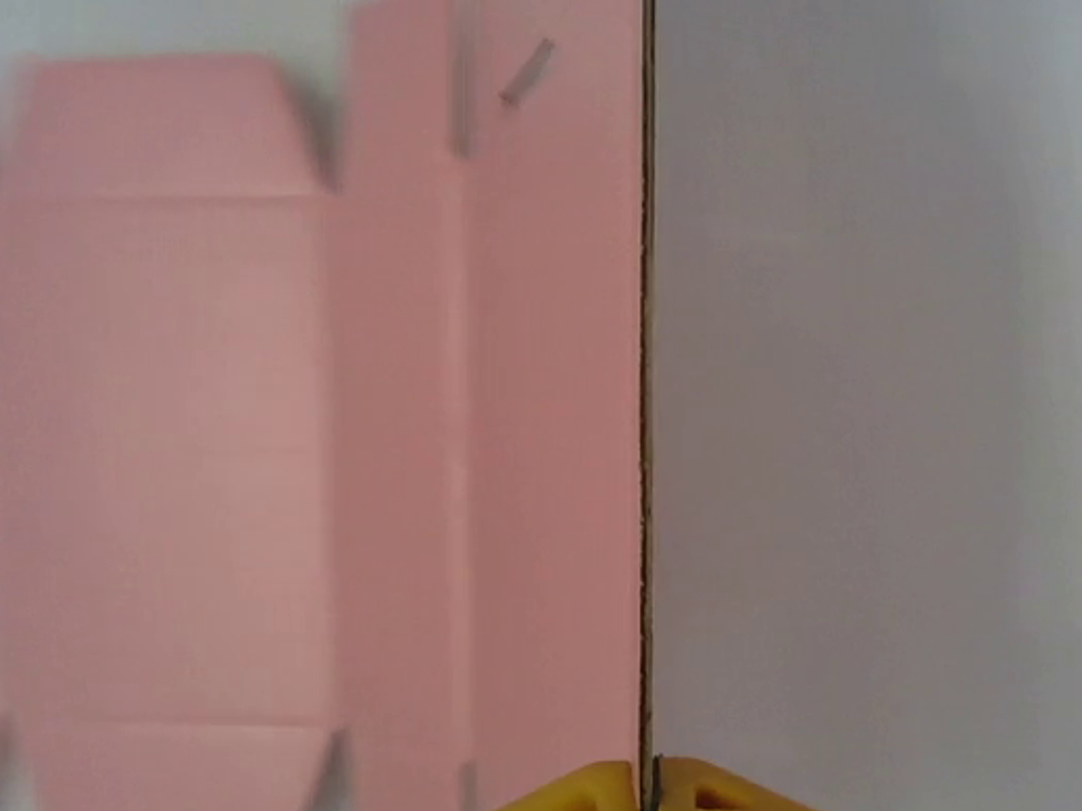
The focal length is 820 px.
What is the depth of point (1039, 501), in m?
0.242
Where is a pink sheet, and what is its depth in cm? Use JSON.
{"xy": [226, 418], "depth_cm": 18.6}
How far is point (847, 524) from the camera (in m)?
0.238
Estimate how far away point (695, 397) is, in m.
0.233
